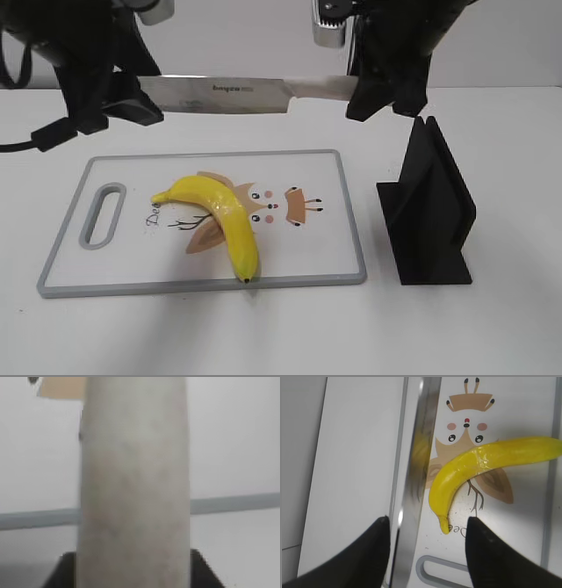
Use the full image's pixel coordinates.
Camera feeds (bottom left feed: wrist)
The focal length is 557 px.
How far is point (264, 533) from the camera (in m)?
0.308
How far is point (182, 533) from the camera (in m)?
0.092
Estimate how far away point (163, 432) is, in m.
0.089
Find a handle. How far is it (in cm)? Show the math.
Location: (133, 455)
Edge pixels: (82, 457), (189, 457)
Size in the image = 189 − 82 = 107 px
Actual size ≈ 1.8 cm
Depth = focal length × actual size / size in the image = 557 × 1.8 / 107 = 9.4 cm
